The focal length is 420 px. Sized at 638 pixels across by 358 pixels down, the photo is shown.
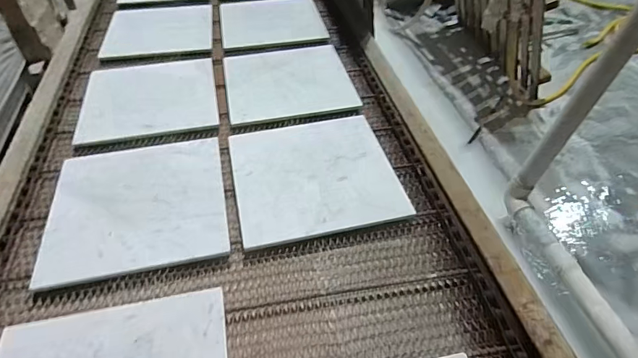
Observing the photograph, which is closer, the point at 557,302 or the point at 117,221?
the point at 117,221

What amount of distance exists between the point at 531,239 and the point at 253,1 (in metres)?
1.256

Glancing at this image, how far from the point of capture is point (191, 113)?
0.944 meters

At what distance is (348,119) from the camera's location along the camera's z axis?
92.3 centimetres

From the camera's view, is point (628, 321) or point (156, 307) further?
point (628, 321)

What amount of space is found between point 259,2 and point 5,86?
3.872ft

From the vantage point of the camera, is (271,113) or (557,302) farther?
(557,302)

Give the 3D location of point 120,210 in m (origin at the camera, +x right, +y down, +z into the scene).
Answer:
(-0.348, 0.055, 0.742)

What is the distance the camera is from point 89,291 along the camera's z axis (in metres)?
0.657

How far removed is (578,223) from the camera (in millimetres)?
1609

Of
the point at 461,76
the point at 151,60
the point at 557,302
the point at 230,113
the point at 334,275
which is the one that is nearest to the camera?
the point at 334,275

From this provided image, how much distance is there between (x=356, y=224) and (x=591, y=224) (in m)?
1.277

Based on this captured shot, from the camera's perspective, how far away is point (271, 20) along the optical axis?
4.237 ft

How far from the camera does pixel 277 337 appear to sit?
0.614 metres

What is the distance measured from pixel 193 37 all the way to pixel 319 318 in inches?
36.35

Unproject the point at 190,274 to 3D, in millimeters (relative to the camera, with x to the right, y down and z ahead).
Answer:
(-204, 153, 675)

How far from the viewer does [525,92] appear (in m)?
2.159

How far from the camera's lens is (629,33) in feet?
3.822

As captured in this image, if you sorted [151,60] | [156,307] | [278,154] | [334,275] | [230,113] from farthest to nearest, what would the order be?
[151,60] → [230,113] → [278,154] → [334,275] → [156,307]

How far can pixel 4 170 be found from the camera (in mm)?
833

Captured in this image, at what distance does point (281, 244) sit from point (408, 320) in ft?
0.767

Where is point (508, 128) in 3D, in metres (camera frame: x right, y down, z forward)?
(0.915, -0.243, 2.048)

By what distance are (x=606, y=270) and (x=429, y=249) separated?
3.829 ft
